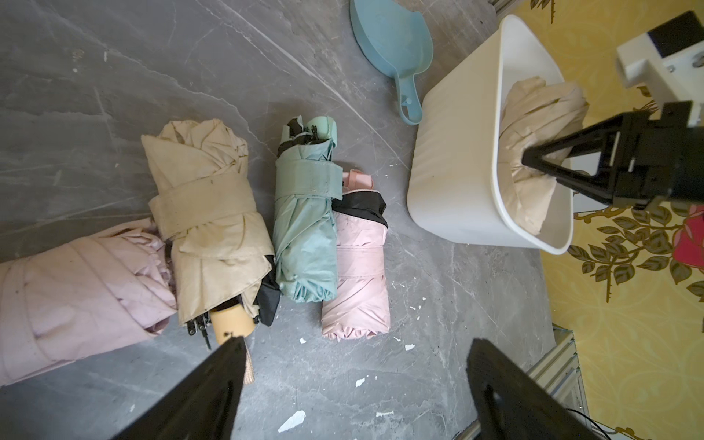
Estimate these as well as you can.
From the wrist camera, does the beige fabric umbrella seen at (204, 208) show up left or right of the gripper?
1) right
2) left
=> 2
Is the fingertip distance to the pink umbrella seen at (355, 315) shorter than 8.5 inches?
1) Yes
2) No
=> 1
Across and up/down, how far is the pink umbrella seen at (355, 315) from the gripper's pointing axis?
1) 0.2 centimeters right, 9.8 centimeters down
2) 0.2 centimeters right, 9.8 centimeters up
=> 1
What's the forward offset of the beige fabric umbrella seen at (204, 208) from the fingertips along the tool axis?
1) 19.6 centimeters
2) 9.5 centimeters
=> 2
